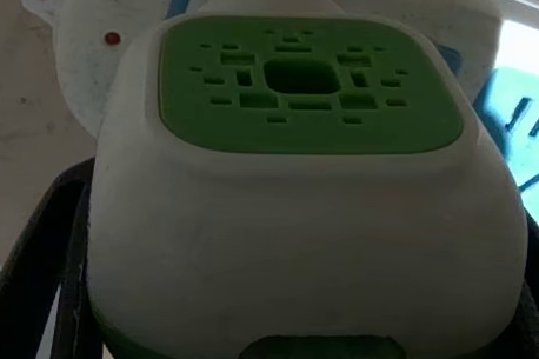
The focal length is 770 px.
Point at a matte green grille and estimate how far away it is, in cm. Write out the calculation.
Position in the image: (278, 85)
Opposite edges: (160, 82), (447, 89)
Apparent size = √((447 − 160)² + (89 − 82)²) = 287 px
Real size ≈ 3.7 cm
Distance from the camera = focal length × real size ÷ apparent size = 770 × 3.7 ÷ 287 = 9.9 cm
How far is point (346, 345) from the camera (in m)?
0.089
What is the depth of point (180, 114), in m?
0.092
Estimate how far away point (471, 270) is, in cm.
8.9
